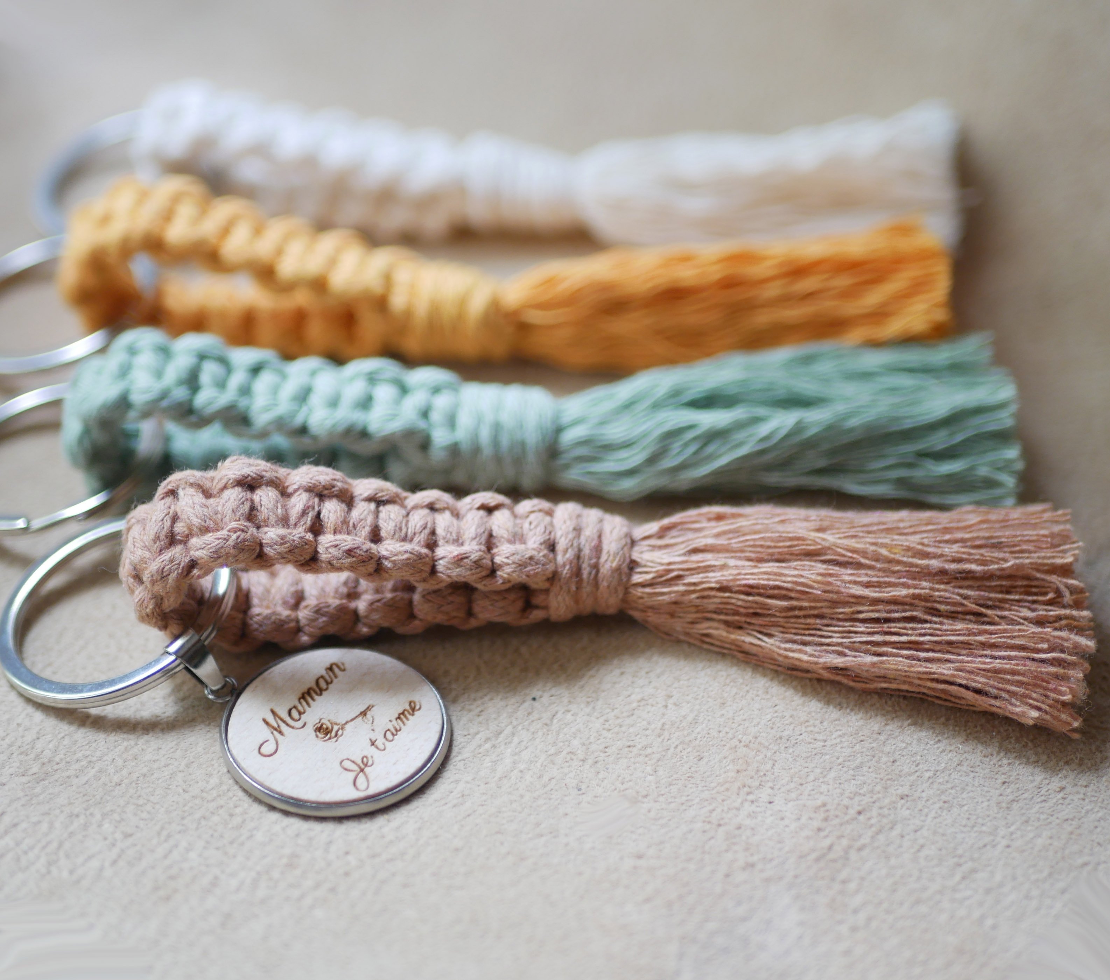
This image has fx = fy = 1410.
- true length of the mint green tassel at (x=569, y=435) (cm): 11.7
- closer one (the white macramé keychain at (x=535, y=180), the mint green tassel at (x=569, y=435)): mint green tassel
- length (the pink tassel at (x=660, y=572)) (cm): 11.0
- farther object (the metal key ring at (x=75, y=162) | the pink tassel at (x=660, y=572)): metal key ring
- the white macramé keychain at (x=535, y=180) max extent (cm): 13.1
